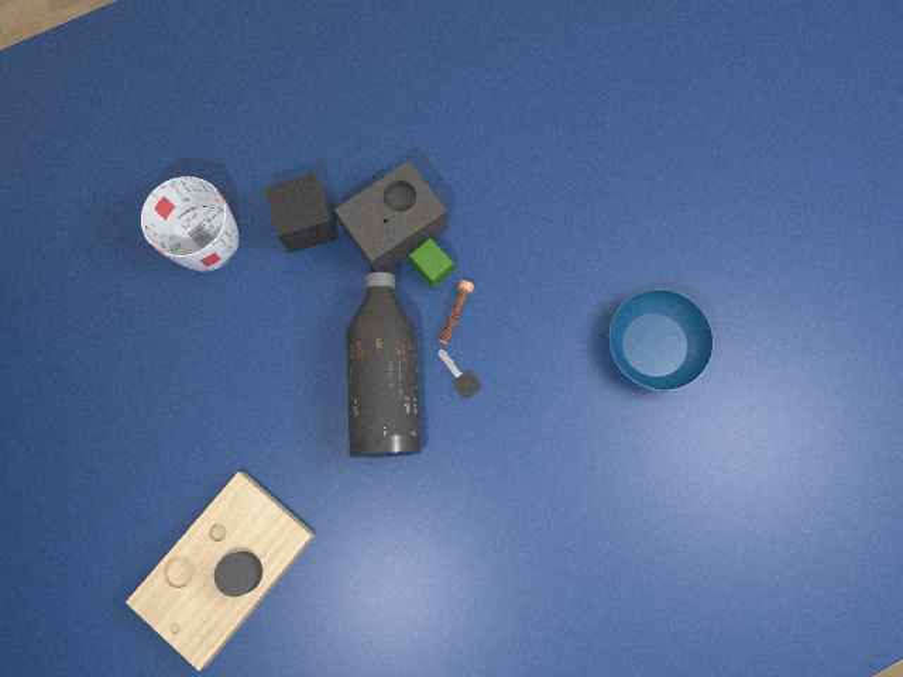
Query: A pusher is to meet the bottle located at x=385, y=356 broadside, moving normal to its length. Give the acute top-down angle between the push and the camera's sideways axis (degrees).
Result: ~0 deg.
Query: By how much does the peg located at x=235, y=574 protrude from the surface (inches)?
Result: ~0.9 in.
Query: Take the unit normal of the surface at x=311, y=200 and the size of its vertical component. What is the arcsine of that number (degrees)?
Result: ~90 deg.
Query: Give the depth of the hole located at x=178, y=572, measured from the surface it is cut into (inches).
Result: ~0.4 in.
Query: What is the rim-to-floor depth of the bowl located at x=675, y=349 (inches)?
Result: ~1.0 in.
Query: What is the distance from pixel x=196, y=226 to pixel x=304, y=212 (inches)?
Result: ~5.1 in.
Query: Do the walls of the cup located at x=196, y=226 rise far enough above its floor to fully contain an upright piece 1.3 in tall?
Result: Yep.
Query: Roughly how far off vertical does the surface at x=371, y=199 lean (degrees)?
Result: ~90 deg.
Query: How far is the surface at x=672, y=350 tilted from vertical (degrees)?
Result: ~90 deg.
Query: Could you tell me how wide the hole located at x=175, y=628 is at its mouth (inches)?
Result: ~0.4 in.
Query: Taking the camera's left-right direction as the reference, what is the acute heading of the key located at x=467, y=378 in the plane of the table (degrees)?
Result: ~53 deg.
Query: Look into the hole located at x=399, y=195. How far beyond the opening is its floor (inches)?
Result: ~0.7 in.
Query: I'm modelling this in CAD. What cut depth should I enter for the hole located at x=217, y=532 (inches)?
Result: ~0.4 in.
